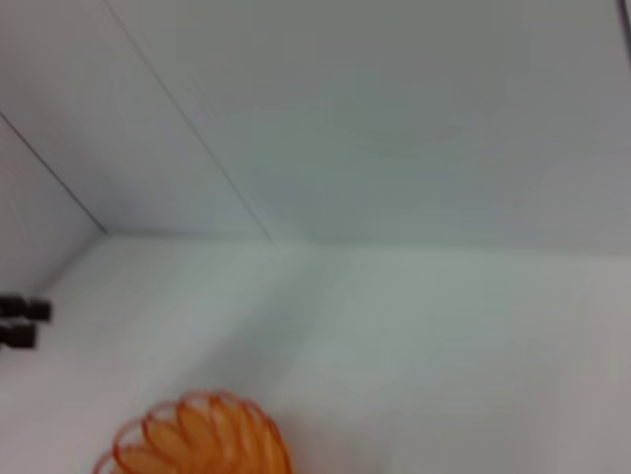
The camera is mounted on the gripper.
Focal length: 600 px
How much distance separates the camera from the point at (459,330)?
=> Approximately 42.2 centimeters.
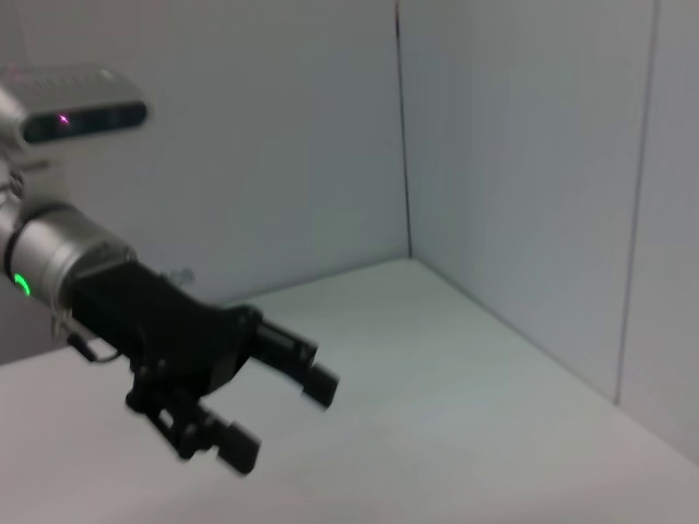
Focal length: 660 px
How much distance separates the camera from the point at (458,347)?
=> Approximately 64.9 centimeters.
